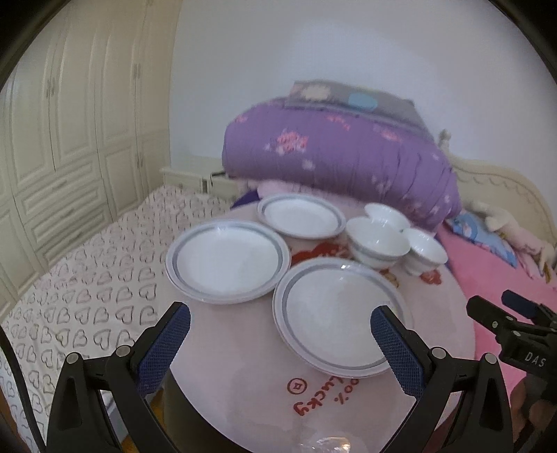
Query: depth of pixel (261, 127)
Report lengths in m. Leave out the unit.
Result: 0.777
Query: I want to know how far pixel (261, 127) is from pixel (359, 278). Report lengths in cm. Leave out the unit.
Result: 71.0
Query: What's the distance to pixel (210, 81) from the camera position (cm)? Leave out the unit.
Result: 141.6
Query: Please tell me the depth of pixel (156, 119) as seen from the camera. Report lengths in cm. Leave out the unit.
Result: 152.2
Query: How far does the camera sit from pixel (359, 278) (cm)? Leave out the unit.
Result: 29.3
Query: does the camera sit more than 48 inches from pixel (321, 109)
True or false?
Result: False
